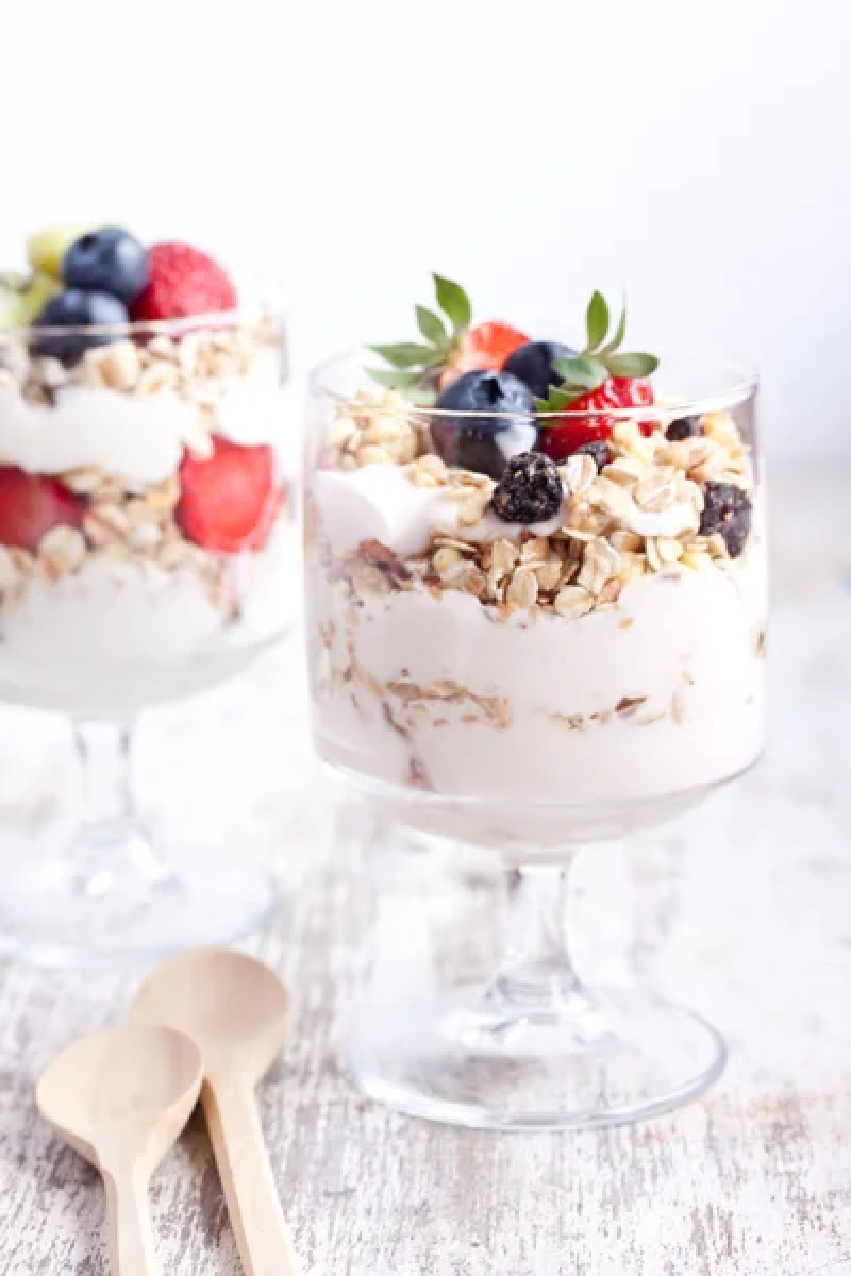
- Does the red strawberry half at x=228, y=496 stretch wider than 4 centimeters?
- No.
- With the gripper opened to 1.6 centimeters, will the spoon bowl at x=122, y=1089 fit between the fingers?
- No.
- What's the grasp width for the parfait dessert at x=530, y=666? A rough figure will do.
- 7 centimeters wide.
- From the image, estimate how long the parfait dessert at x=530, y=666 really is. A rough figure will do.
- close to 13 centimeters
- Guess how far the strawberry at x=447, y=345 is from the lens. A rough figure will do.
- That's 49 centimeters.
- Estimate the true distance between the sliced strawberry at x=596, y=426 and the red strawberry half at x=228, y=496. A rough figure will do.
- ~12 centimeters
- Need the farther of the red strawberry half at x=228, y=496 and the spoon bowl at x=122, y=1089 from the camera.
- Probably the red strawberry half.
